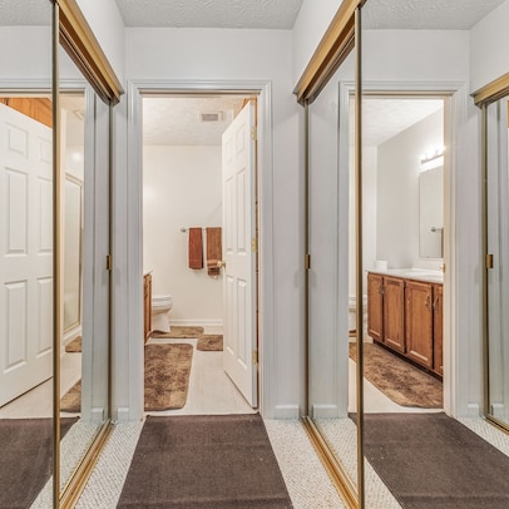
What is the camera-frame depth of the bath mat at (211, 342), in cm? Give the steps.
Edges: (196, 342), (223, 342)
True size across the line of sight: about 28.1 cm
Size in pixels = 223 - 196 = 27 px
Focal length: about 380 px
Distance = focal length * true size / size in pixels = 380 * 28.1 / 27 = 395.5 cm
